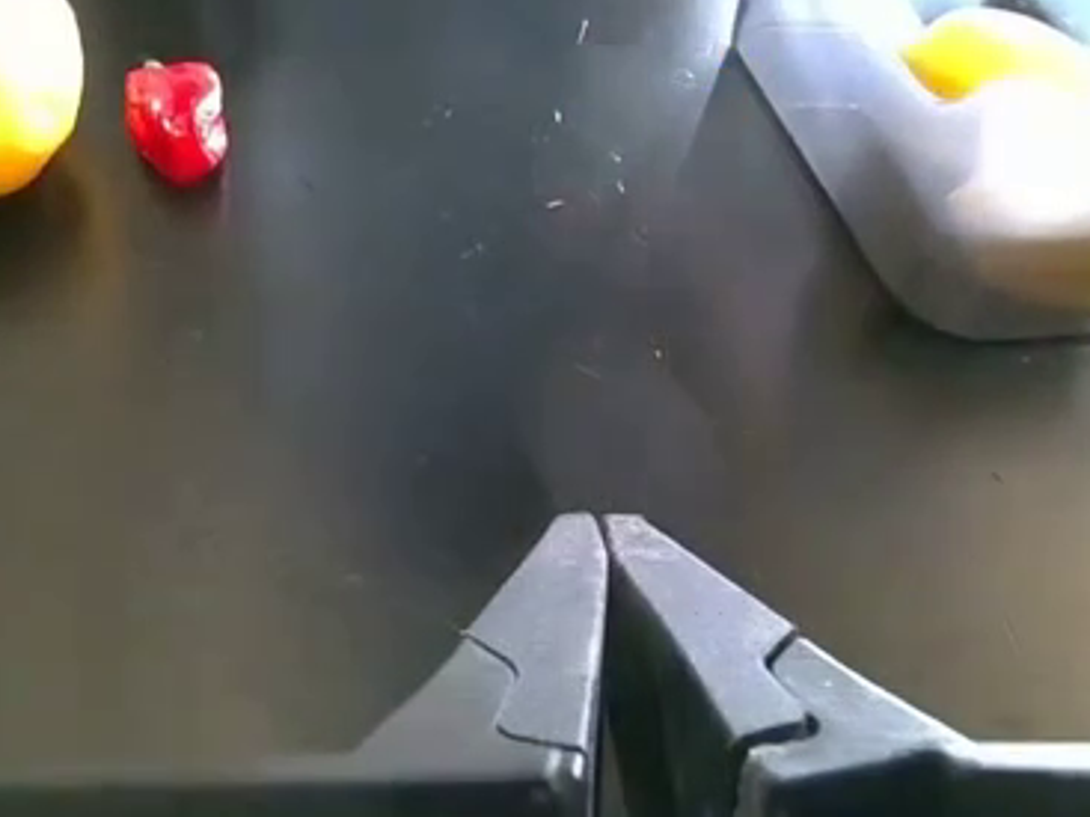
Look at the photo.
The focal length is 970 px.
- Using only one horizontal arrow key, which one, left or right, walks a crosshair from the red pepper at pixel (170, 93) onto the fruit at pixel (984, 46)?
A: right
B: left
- A
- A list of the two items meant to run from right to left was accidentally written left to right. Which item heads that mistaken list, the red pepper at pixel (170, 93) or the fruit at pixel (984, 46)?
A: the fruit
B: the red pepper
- B
